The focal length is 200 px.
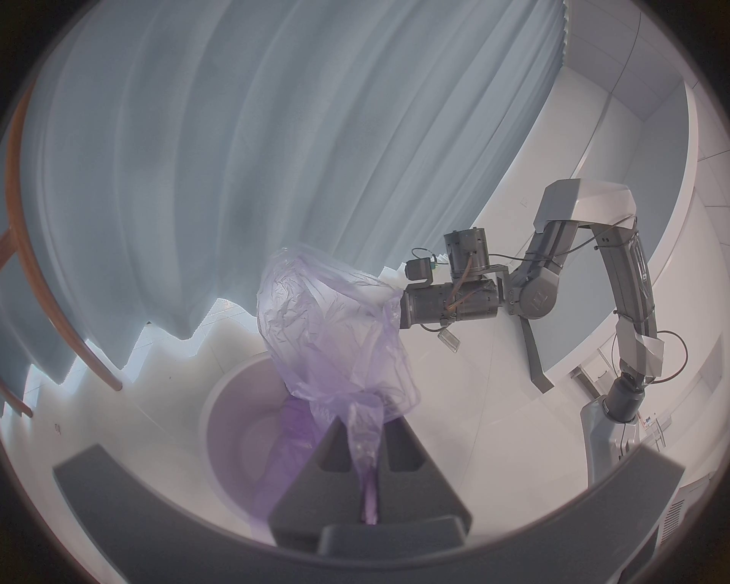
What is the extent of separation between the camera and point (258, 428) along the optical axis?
331 millimetres

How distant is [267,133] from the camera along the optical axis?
0.868 feet

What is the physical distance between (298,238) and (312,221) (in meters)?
0.062

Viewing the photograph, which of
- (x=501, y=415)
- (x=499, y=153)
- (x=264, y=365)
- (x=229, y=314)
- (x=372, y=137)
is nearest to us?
(x=264, y=365)

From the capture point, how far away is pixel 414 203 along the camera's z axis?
2.458 feet

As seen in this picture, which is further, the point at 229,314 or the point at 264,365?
the point at 229,314

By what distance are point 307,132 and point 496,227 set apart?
208.2cm

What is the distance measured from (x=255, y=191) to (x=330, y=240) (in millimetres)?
270

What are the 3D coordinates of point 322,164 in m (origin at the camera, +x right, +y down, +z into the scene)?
(-0.099, -0.305, 0.414)

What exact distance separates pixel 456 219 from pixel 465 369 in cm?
104.0

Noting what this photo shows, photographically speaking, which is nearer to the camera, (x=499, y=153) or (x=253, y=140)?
(x=253, y=140)

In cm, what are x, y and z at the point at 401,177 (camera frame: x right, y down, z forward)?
(12.0, -37.7, 58.4)

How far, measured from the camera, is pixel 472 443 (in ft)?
1.666

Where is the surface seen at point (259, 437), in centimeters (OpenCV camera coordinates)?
(-21.6, 29.7, 32.2)

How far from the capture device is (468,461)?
0.451 m

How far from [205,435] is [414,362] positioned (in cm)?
68.2

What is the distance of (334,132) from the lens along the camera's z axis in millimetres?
368

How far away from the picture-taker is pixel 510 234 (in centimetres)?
166.5

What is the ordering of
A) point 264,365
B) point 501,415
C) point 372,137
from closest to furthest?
point 264,365
point 372,137
point 501,415

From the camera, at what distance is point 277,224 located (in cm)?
35.8

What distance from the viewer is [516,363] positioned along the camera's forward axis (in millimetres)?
1016

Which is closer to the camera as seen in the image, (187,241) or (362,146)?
(187,241)

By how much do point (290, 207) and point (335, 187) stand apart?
0.166 metres
